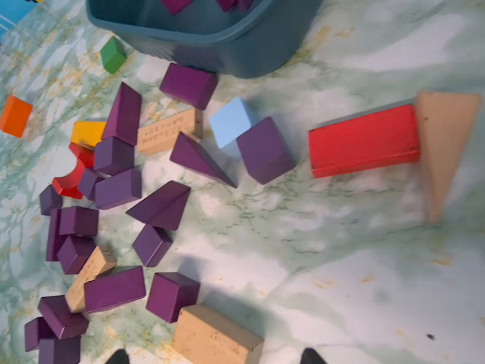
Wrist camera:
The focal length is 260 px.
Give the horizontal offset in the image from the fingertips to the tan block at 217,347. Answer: 6mm right
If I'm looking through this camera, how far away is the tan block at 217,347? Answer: 175mm
